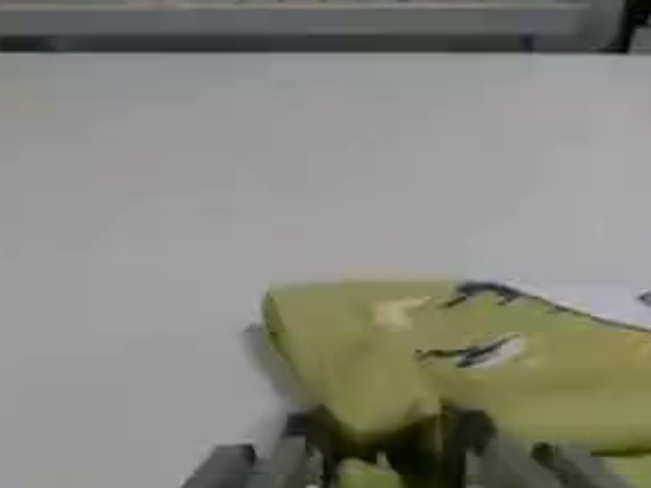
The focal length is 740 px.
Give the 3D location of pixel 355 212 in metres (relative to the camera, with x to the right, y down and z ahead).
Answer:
(0.013, -0.013, 0.316)

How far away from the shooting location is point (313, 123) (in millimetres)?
400

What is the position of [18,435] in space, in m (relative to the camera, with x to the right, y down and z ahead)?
(-0.088, 0.055, 0.213)

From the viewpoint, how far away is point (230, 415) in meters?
0.217

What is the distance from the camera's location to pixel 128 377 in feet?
0.759

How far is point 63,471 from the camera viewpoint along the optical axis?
201 millimetres

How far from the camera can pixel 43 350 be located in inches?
9.61

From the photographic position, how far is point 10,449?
0.682 feet

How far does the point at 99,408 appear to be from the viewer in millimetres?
220

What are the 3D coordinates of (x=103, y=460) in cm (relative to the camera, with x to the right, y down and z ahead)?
(-6.1, 6.0, 20.4)

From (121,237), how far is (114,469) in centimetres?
12.3

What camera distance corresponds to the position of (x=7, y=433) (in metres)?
0.213

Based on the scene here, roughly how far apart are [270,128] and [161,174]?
72mm

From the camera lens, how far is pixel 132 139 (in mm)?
388

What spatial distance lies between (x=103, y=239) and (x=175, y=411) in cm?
10.8
